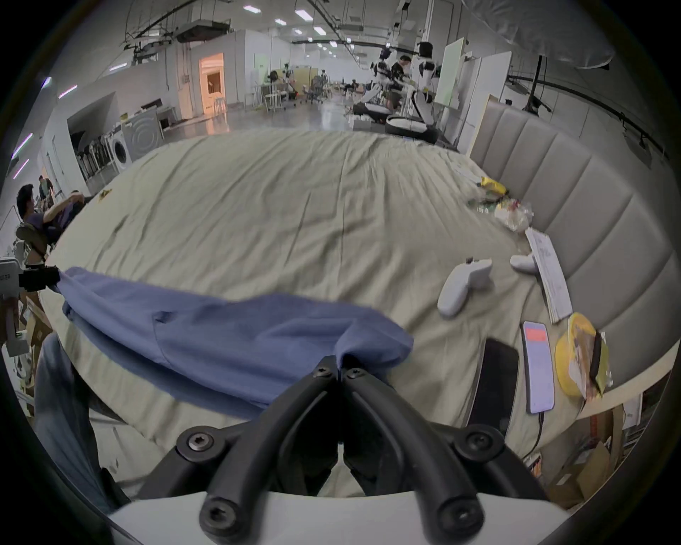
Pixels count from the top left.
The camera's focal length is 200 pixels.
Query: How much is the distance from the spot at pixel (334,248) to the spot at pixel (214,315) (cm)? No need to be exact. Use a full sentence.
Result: The distance from the spot at pixel (334,248) to the spot at pixel (214,315) is 20 cm.
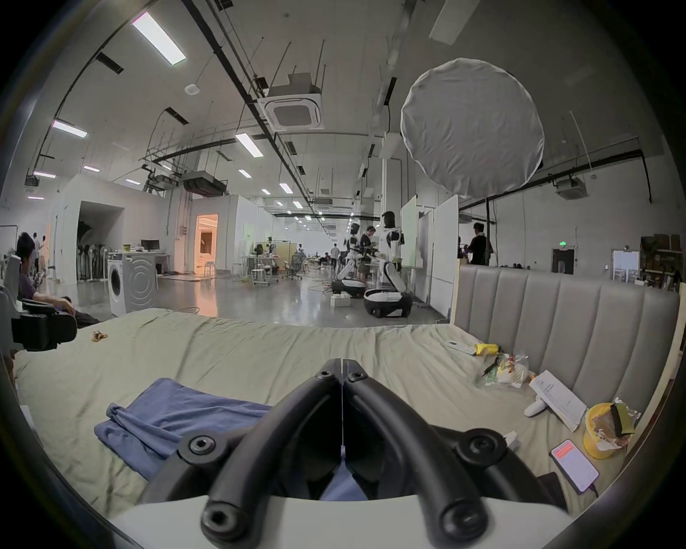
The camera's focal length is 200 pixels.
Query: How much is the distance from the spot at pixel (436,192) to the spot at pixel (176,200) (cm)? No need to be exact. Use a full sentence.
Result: The distance from the spot at pixel (436,192) to the spot at pixel (176,200) is 942 cm.
